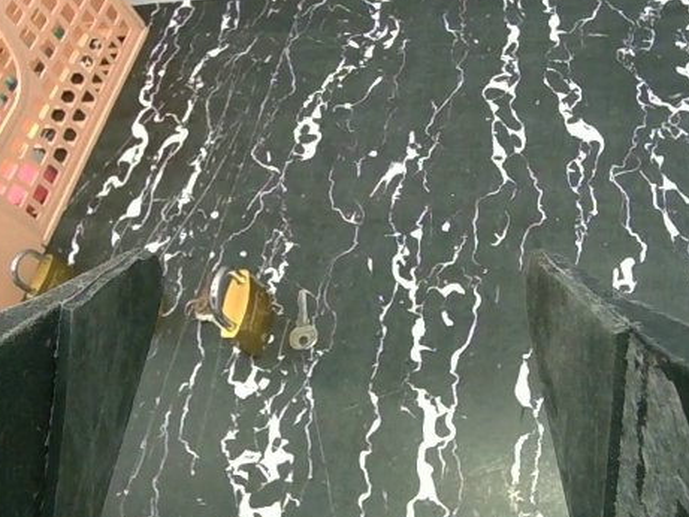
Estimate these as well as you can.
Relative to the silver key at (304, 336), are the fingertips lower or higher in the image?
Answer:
higher
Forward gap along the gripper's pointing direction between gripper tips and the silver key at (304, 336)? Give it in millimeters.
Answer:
124
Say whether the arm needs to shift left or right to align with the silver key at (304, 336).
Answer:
left
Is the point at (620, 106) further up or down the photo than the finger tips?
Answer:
up
